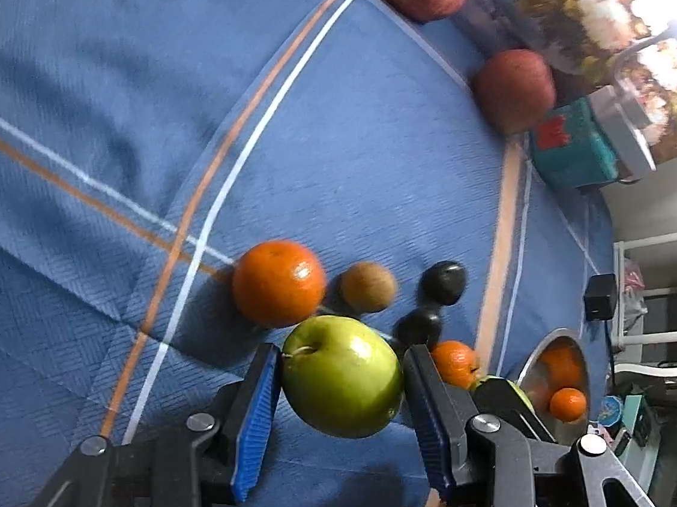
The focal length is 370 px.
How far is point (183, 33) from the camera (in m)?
0.148
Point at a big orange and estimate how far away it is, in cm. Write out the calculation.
Pixel: (279, 278)
Edge pixels: (232, 284), (325, 284)
Apparent size = 325 - 232 = 93 px
True size: about 3.7 cm
Depth = focal length * true size / apparent size = 370 * 3.7 / 93 = 14.7 cm
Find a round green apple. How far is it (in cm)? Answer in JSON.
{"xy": [340, 371], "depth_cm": 10.2}
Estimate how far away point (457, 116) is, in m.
0.269
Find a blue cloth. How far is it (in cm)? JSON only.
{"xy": [53, 119], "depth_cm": 11.1}
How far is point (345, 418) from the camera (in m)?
0.103
